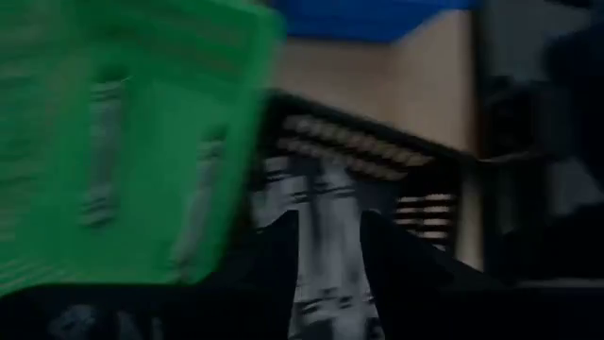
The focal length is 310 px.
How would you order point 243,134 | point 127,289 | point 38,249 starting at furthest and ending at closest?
point 38,249 > point 243,134 > point 127,289

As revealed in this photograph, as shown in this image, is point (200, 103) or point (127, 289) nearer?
point (127, 289)

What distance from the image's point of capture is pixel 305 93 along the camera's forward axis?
7.93 inches

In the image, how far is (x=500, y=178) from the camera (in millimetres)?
206

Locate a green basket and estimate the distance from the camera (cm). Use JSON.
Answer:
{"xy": [123, 132], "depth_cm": 17.0}

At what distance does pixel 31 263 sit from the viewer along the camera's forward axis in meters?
0.150

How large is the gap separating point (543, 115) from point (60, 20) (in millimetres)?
259

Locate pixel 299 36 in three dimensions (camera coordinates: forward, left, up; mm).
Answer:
(204, 3, 91)

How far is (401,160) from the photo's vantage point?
6.53 inches

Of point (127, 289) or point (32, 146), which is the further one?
point (32, 146)

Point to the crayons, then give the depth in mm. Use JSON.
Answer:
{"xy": [326, 236], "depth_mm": 176}

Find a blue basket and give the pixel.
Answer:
(377, 14)

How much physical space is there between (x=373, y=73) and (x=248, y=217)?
131 millimetres

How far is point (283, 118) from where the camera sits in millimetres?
153

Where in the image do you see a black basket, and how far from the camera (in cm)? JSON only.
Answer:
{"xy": [415, 189], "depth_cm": 18.0}

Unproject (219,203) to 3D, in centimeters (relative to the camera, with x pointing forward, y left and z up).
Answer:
(12.5, 3.4, -1.2)

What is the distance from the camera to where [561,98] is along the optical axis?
173mm

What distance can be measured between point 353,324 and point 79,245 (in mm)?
152

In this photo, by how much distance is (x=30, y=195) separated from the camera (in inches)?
6.02

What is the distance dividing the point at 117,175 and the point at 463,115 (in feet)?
0.753

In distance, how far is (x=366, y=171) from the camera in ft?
0.606
